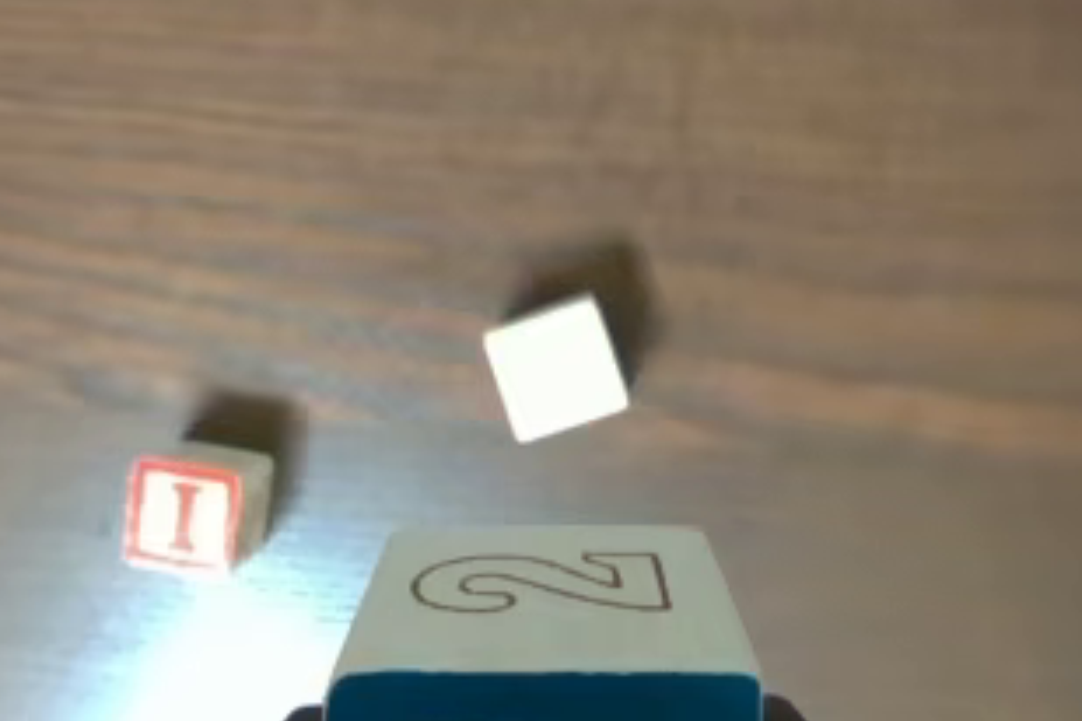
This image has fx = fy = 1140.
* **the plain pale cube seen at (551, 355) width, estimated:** 1.2 in
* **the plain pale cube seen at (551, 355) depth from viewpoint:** 11.5 in
